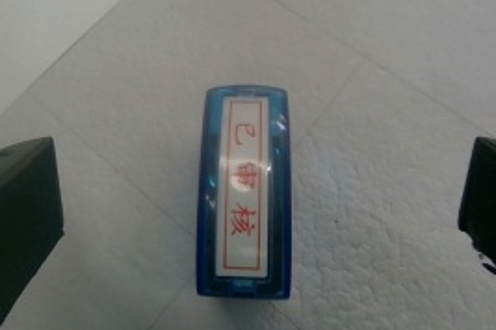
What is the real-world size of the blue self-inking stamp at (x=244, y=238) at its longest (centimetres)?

4.6 cm

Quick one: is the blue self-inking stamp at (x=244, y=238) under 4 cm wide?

Yes

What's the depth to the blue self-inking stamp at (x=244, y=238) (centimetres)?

8.0 cm

